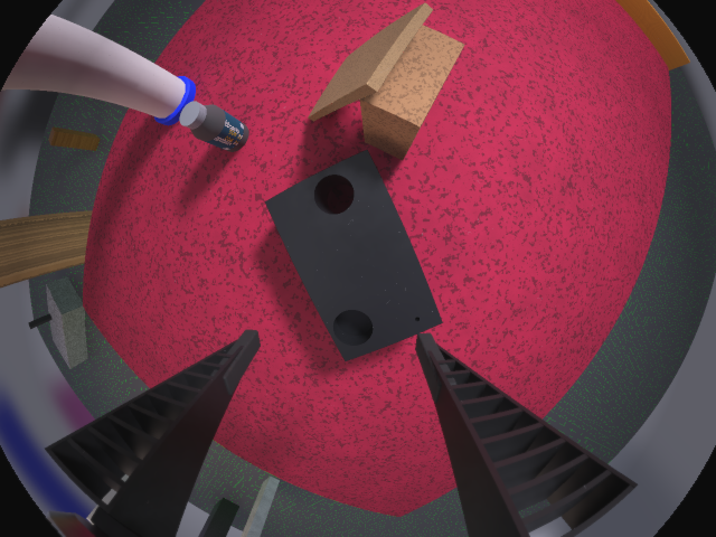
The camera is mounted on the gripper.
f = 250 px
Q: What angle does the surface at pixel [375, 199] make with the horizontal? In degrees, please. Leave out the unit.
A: 0
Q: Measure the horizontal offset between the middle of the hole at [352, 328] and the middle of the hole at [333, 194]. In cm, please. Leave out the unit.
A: 14
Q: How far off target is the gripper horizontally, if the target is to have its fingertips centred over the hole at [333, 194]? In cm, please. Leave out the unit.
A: 8
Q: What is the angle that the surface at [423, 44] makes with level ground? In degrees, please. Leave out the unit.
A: 0
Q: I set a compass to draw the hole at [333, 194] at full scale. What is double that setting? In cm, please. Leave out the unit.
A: 4
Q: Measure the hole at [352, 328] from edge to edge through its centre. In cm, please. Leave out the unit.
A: 4
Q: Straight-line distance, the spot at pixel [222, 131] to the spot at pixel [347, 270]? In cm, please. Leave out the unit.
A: 22
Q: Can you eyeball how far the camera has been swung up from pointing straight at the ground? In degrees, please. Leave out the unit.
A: 12
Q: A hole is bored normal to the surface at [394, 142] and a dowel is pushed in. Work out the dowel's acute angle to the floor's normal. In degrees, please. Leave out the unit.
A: 90
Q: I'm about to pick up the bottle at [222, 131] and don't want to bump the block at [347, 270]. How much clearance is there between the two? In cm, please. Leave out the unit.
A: 11
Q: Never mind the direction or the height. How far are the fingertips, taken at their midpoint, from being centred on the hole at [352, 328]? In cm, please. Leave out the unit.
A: 6
